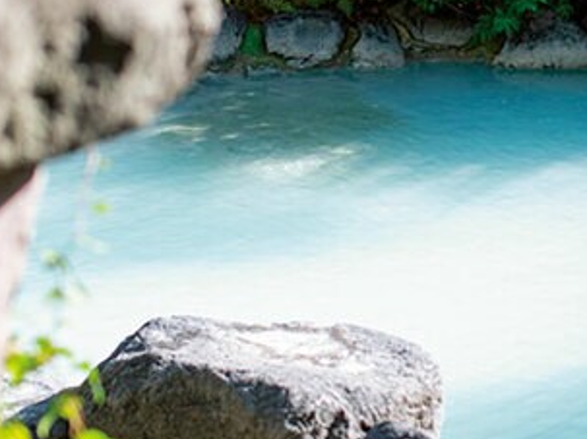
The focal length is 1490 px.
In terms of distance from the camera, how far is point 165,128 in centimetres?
968

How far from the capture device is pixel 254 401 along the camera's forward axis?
460 centimetres

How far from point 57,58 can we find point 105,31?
7cm

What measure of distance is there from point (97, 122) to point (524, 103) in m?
8.56

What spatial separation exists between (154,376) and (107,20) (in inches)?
123

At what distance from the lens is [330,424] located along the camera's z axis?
15.1 ft

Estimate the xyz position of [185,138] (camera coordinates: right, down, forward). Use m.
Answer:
(-0.68, -0.52, 9.46)

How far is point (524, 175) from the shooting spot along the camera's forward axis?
889 cm

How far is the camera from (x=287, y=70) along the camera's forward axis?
1079 centimetres

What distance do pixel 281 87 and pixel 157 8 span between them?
8.70 meters

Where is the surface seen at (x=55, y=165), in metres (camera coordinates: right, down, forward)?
(-1.48, -0.34, 9.41)

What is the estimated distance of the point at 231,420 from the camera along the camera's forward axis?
4609 mm

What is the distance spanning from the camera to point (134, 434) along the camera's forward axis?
4757 millimetres

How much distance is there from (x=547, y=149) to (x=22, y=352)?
7.14 m

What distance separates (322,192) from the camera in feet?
28.0

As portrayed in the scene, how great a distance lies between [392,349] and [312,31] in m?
5.94

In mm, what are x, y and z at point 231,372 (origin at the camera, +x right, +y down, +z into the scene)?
(-190, 473, 4668)

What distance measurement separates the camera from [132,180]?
346 inches
